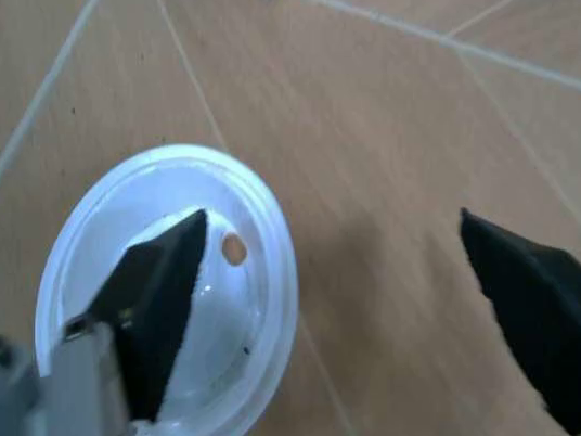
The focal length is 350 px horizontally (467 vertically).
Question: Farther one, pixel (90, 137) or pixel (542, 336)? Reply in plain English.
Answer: Of pixel (90, 137) and pixel (542, 336), the one farther from the camera is pixel (90, 137).

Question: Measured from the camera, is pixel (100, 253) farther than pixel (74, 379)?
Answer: yes

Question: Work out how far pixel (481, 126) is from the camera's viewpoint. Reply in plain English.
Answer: The distance from the camera to pixel (481, 126) is 19.1 cm.

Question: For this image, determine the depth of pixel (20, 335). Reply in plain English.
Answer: The estimated depth of pixel (20, 335) from the camera is 14.7 cm.

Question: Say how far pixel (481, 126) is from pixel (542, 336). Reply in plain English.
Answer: Pixel (542, 336) lies at a distance from pixel (481, 126) of about 12.6 cm.

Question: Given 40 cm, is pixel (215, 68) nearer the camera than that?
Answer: yes

